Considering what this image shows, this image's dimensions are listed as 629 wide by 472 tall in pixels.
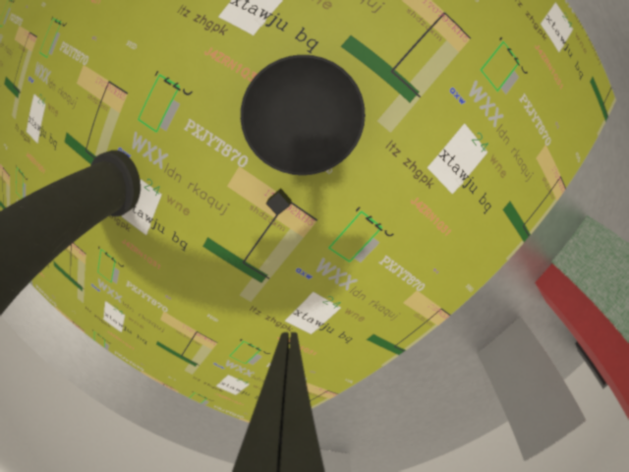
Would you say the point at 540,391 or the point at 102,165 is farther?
the point at 540,391

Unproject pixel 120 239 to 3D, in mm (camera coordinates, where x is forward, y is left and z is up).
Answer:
(319, 295, -5)

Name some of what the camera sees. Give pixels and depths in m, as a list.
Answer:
- bowl (303,114): 0.246 m
- block (278,202): 0.274 m

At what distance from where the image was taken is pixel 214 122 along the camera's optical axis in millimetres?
251

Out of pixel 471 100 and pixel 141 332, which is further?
pixel 141 332

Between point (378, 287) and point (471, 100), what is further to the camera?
point (378, 287)

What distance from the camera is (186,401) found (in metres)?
1.816

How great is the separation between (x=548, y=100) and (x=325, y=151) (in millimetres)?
326

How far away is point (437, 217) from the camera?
300mm

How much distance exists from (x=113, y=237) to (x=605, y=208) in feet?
7.700

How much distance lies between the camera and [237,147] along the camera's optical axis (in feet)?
0.870

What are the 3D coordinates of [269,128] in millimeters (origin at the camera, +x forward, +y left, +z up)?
(250, 46, 111)

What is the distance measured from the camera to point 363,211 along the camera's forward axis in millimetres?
298

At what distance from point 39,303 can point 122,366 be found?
41.64 inches

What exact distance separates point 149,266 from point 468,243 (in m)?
0.465

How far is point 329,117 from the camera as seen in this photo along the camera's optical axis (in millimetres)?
247

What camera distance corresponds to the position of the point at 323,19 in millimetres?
201

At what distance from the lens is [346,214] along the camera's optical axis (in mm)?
300
